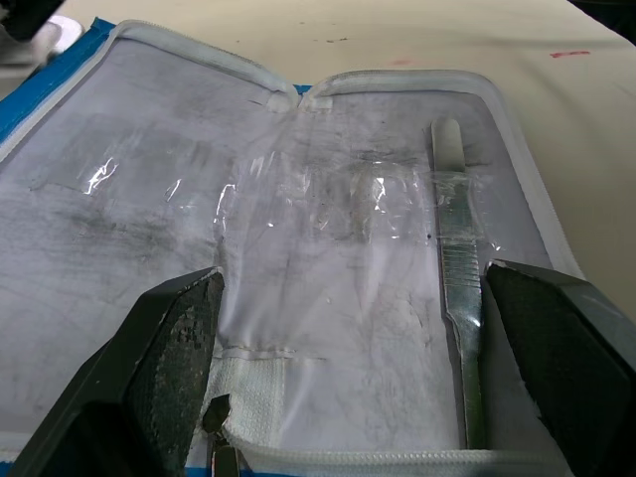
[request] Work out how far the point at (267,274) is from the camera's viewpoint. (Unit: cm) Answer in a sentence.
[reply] The point at (267,274) has a depth from the camera of 10.5 cm.
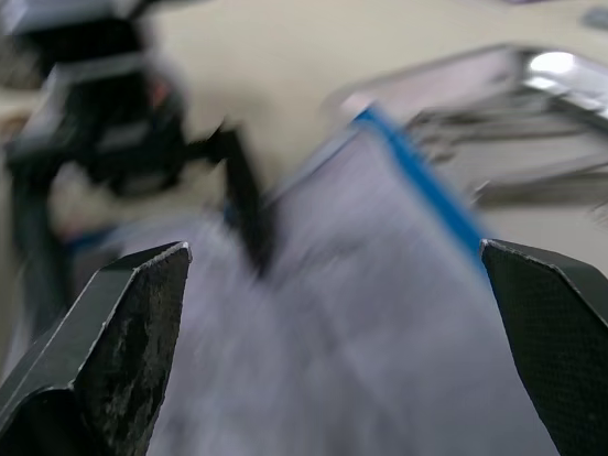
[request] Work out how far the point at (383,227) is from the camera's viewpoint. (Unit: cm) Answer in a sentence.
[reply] The point at (383,227) has a depth from the camera of 16.5 cm.
